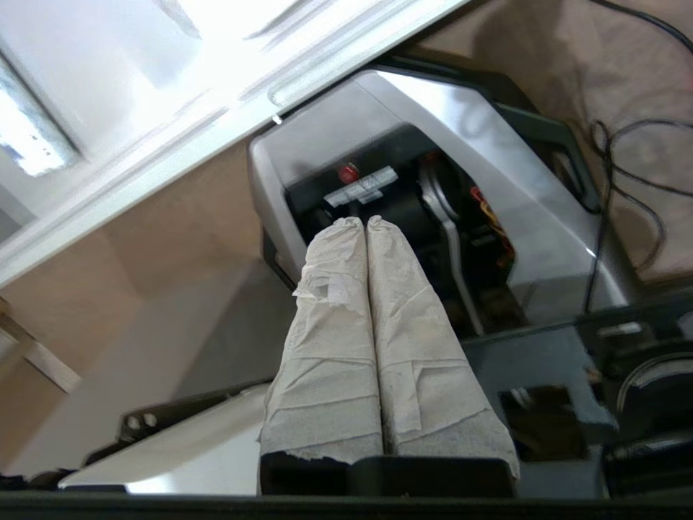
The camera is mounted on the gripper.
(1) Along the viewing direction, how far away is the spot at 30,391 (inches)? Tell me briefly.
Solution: The distance from the camera to the spot at 30,391 is 74.1 in.
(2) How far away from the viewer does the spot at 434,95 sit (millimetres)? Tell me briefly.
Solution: Seen from the camera, the spot at 434,95 lies at a depth of 617 mm.
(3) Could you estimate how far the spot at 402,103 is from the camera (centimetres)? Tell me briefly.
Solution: The camera sees the spot at 402,103 at a depth of 62.5 cm.
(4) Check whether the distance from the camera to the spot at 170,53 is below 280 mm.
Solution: no
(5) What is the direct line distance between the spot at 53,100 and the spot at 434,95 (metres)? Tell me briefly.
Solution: From the spot at 53,100 to the spot at 434,95 it is 0.504 m.
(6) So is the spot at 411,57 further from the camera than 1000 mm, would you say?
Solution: no
